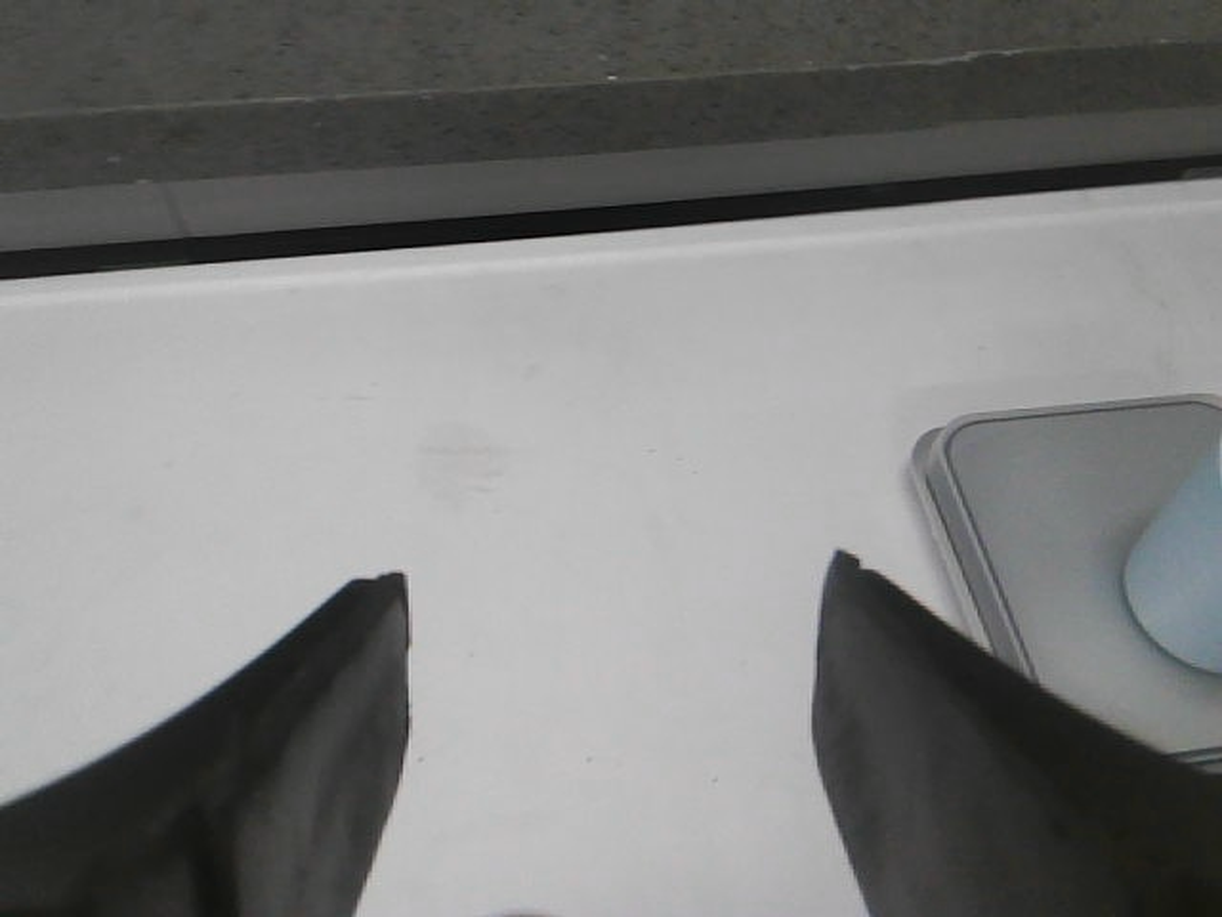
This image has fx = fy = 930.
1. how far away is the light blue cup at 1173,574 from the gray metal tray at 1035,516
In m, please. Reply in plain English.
0.058 meters
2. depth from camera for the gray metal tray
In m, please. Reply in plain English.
It's 0.367 meters away.
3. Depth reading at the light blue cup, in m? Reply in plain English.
Estimated at 0.315 meters.
